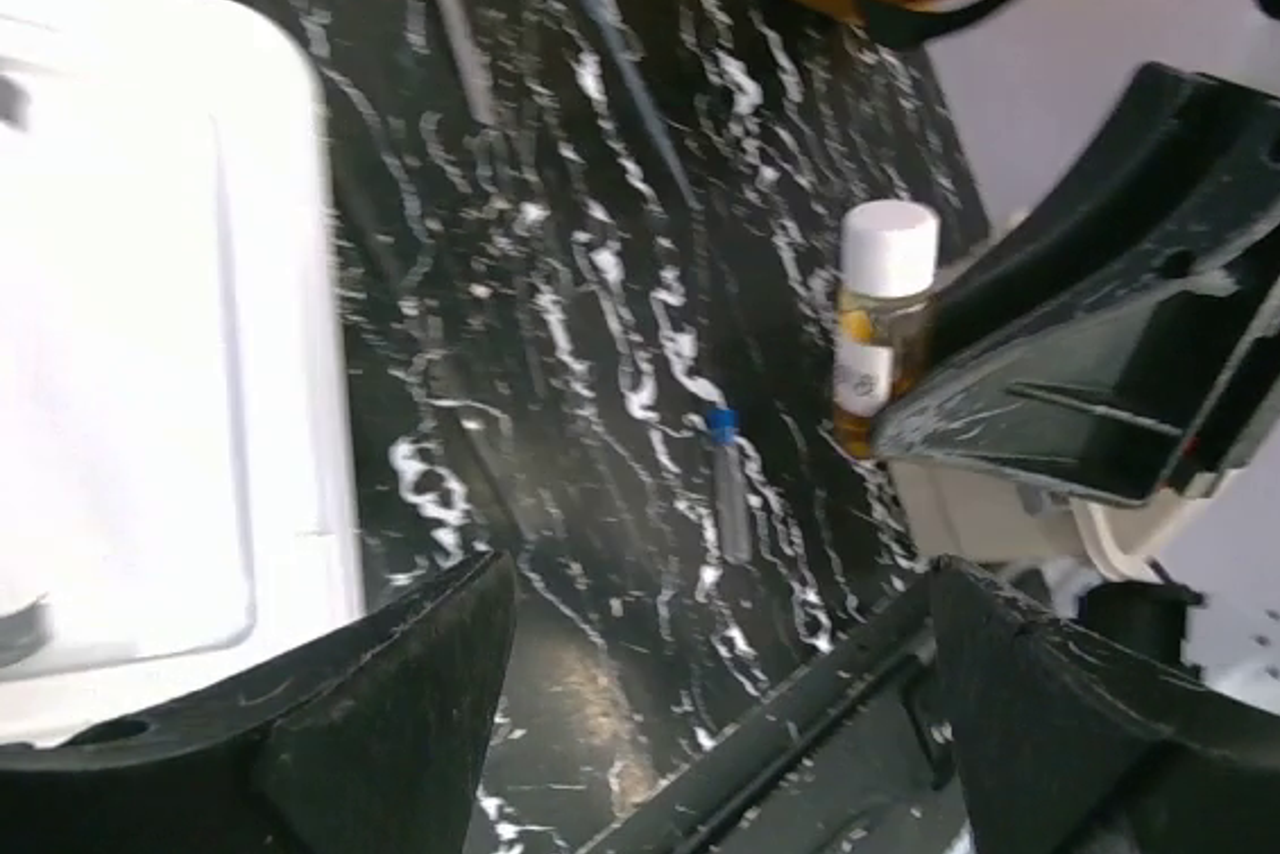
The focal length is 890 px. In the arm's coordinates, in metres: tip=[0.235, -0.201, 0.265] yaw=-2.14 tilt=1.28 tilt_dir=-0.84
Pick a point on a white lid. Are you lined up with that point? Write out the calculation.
White lid: pixel (889, 236)
Where the gripper would land if it went straight down: (269, 651)
Gap right in the image ≈ 0.041 m
Gap up in the image ≈ 0.077 m
Image right, in the arm's axes = (cos(yaw), sin(yaw)) = (cos(-2.14), sin(-2.14)) = (-0.539, -0.842)
Image up, in the arm's axes = (-sin(yaw), cos(yaw)) = (0.842, -0.539)
Move = gap right × image right + gap up × image up = 0.041 × (-0.539, -0.842) + 0.077 × (0.842, -0.539) = (0.043, -0.076) m
Goal = tip + move = (0.235, -0.201) + (0.043, -0.076) = (0.278, -0.277) m
Length of the move = √(0.043² + (-0.076)²) = 0.087 m
Lined up (within 0.02 m)? 0.087 ≥ 0.02, so no
